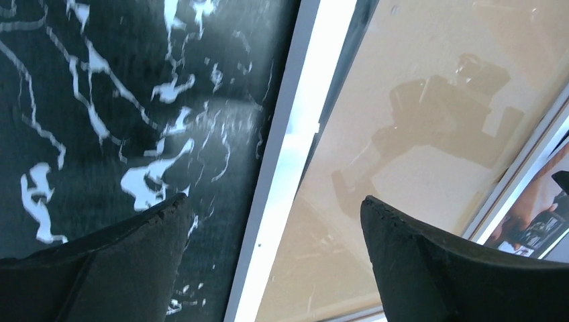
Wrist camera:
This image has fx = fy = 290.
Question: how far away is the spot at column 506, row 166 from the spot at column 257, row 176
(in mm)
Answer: 316 mm.

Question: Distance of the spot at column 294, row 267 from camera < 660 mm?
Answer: Yes.

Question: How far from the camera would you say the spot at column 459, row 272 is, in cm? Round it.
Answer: 7 cm.

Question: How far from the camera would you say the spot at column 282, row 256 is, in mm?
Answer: 257 mm.

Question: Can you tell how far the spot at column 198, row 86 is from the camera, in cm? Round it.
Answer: 16 cm.

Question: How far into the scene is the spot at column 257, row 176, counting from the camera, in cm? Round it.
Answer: 21 cm.

